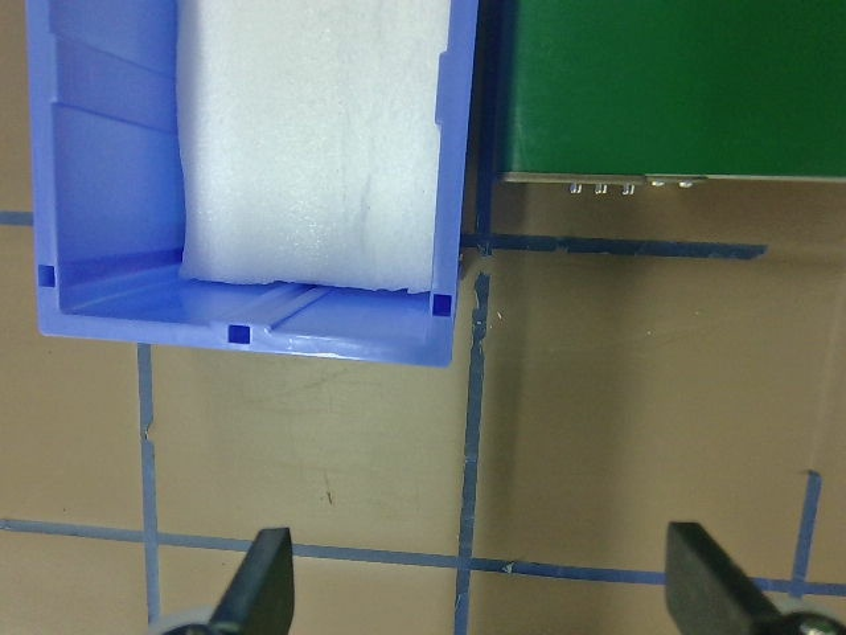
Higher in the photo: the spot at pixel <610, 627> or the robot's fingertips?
In the photo, the robot's fingertips appear higher than the spot at pixel <610, 627>.

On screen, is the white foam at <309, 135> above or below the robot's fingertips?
The white foam at <309, 135> appears above the robot's fingertips in the picture.

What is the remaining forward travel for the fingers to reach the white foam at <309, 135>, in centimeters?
Approximately 24.2 centimeters.

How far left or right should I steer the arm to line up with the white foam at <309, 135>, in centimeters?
Something like 8.6 centimeters to the left.

